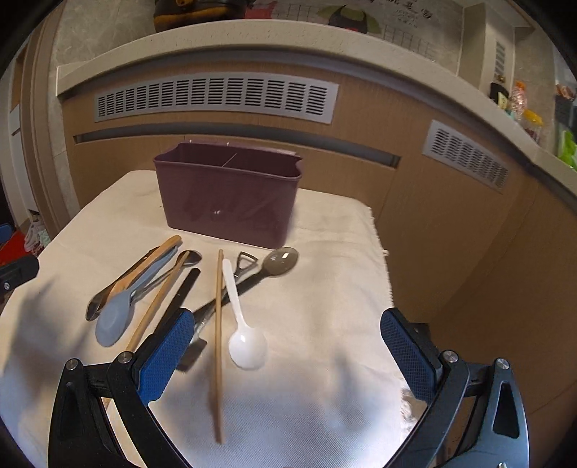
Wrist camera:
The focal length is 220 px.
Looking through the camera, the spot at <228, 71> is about 30.5 centimetres away.
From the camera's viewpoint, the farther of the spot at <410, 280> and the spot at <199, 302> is the spot at <410, 280>.
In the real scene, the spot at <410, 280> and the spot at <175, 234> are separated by 59.5 centimetres, point to point.
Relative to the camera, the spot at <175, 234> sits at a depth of 28.4 centimetres.
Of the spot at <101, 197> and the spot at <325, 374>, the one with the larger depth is the spot at <101, 197>.
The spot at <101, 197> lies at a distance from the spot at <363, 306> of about 50.5 centimetres.
